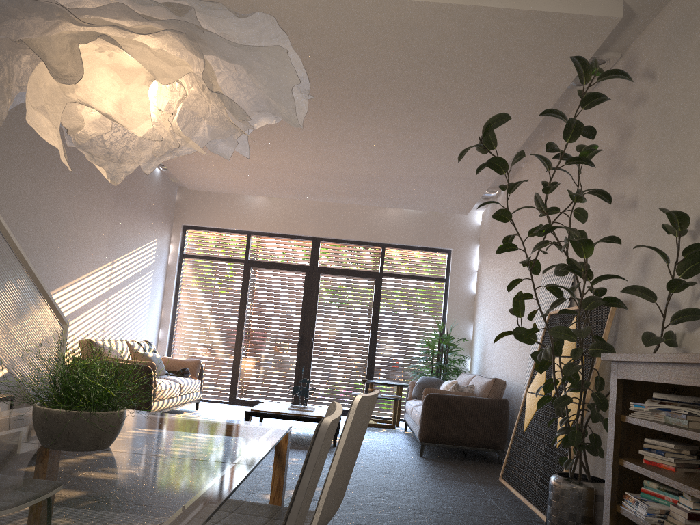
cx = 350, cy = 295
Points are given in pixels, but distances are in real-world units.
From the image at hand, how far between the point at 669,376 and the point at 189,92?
92.6 inches

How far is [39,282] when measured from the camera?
439 centimetres

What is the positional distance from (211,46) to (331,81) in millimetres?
4087

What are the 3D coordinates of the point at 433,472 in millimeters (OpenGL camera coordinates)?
(787, -1656, -5689)

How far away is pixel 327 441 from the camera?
1.12 metres

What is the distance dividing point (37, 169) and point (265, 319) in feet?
15.8

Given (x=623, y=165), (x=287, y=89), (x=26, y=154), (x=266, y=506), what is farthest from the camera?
(x=26, y=154)

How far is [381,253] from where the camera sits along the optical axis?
10251mm

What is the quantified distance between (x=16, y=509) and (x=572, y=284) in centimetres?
497

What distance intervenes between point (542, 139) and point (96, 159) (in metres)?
5.75

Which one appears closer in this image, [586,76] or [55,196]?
[586,76]

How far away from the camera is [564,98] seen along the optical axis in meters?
5.57

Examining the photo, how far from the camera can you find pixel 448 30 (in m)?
4.39

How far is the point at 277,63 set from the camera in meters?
1.54

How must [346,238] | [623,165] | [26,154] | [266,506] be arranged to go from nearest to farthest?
[266,506] → [623,165] → [26,154] → [346,238]

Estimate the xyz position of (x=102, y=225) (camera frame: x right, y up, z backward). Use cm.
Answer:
(-307, 87, -751)

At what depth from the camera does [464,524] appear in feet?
12.9

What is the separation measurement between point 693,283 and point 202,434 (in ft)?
8.26

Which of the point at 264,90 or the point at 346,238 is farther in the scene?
the point at 346,238

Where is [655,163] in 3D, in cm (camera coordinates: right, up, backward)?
(202, 88, -399)

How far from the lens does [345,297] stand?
10188 mm

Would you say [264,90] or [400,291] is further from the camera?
[400,291]

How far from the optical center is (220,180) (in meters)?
9.10
